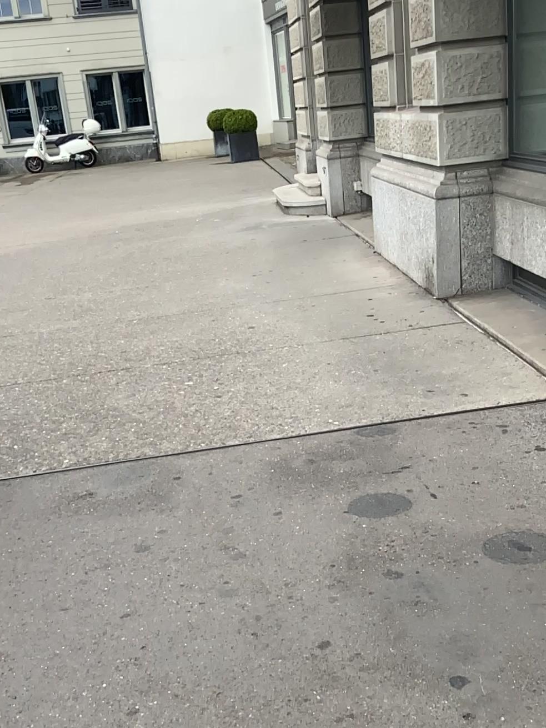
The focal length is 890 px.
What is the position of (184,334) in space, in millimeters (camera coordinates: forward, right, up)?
(4979, -492, 163)

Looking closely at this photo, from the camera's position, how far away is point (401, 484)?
273 centimetres

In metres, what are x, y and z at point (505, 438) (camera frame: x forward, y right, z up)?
(3.02, 0.80, -0.26)

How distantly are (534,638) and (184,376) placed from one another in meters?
2.63

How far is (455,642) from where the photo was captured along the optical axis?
6.01 ft

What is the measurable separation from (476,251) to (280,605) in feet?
10.9

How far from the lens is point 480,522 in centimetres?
240

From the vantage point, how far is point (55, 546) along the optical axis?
2570 millimetres

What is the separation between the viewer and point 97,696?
1788 mm

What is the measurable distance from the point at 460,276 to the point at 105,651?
3534 millimetres

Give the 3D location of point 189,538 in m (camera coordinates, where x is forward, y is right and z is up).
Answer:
(2.52, -0.24, -0.50)

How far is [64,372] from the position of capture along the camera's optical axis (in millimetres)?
4533

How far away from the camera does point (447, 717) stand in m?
1.60

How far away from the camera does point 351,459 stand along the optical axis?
299 cm

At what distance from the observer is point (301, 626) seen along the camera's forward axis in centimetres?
197
